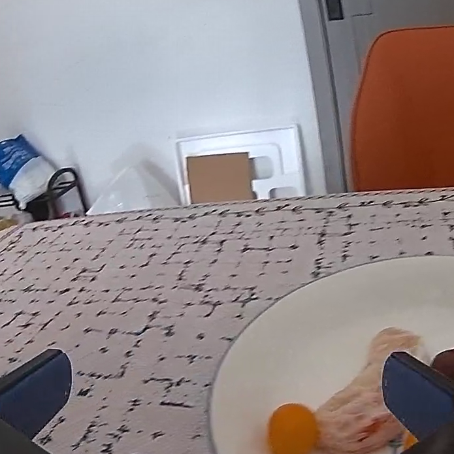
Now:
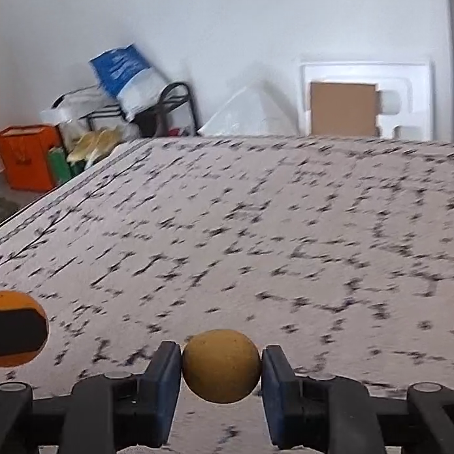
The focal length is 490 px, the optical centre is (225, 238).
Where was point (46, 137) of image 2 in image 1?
out of view
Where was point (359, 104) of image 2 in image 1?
[234, 172]
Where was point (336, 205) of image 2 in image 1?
[154, 261]
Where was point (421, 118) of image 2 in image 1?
[294, 178]
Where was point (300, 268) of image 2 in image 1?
[116, 309]
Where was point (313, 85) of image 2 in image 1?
[189, 160]
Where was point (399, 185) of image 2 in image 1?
[207, 239]
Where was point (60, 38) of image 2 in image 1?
out of view
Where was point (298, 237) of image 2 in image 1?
[121, 287]
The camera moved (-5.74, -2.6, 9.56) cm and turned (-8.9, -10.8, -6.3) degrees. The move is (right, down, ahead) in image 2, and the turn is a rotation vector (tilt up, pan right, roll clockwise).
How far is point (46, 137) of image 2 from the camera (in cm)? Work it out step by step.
Match in image 1: out of view, so can't triangulate
Depth by eye ≈ 221.5 cm
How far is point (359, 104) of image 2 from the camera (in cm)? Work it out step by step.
Match in image 1: (234, 172)
Lens distortion: too large to triangulate
Depth by eye ≈ 153.9 cm
